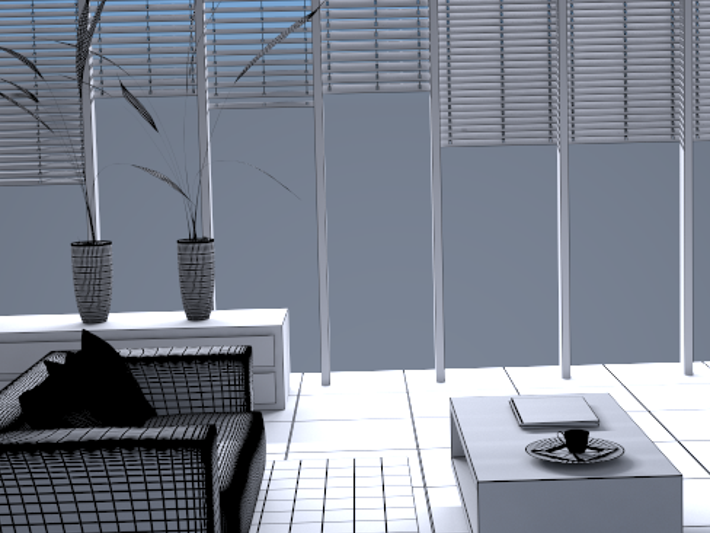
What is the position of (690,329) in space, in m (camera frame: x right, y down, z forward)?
(1.93, 0.36, 7.33)

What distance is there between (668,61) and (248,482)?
3967 mm

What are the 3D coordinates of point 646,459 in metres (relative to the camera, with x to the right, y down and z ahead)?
(0.96, 0.64, 4.22)

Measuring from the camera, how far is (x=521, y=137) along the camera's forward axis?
288 inches

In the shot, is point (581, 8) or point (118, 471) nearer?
point (118, 471)

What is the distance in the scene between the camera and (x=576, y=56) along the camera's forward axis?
7.26 metres

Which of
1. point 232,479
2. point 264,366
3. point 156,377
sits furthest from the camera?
point 264,366

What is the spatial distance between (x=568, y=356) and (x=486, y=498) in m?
3.41

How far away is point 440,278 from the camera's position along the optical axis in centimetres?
729

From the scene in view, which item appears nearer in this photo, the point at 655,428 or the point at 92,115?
the point at 655,428

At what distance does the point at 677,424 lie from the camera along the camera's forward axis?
624 centimetres

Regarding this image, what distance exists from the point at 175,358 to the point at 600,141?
3077 millimetres

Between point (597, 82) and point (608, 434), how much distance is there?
3.23 m

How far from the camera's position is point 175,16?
7251mm

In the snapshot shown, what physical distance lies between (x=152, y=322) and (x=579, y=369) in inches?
99.8

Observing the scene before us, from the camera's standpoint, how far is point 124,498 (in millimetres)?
4042

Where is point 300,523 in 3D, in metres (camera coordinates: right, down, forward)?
(-0.20, 0.97, 4.90)

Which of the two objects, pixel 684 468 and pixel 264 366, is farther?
pixel 264 366

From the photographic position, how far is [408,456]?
19.1ft

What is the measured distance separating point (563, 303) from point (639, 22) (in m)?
1.66

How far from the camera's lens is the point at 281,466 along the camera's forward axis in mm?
5697

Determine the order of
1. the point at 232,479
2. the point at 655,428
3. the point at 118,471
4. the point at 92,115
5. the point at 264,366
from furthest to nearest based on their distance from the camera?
the point at 92,115
the point at 264,366
the point at 655,428
the point at 232,479
the point at 118,471

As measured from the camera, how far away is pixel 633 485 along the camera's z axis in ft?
13.3
